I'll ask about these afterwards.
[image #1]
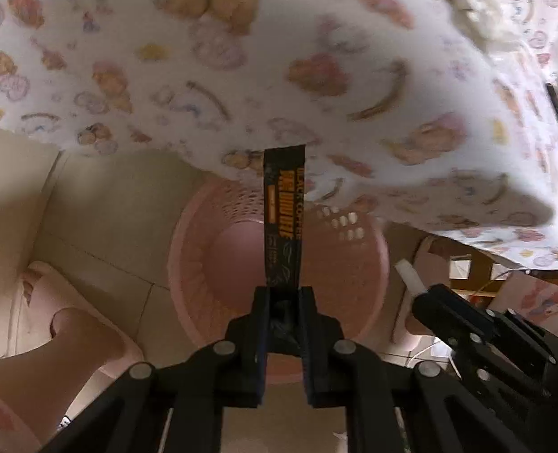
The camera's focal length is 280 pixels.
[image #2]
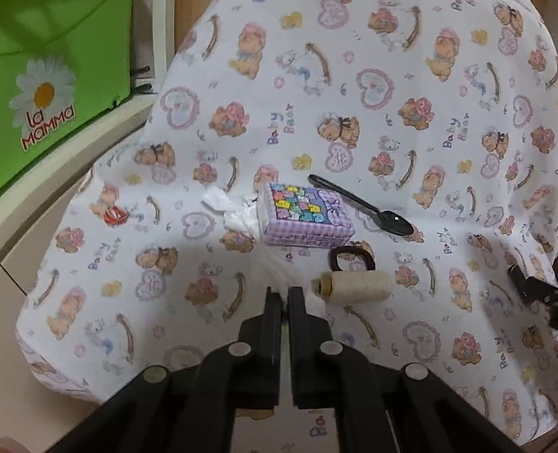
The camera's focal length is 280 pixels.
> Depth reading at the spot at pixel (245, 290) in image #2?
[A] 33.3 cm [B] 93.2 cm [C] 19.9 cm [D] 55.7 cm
C
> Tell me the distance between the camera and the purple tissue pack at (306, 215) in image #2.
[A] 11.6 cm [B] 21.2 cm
B
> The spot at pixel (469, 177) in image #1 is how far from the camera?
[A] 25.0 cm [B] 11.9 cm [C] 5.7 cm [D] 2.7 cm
B
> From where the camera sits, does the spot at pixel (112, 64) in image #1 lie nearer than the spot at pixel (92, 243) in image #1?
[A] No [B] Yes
B
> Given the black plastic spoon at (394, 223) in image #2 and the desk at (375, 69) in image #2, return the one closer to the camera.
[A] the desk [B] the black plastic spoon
A
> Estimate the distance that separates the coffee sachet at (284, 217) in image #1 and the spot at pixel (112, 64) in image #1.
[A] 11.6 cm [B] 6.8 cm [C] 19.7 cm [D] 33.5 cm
A
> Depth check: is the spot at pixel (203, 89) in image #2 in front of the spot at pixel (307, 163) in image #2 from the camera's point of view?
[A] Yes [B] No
A
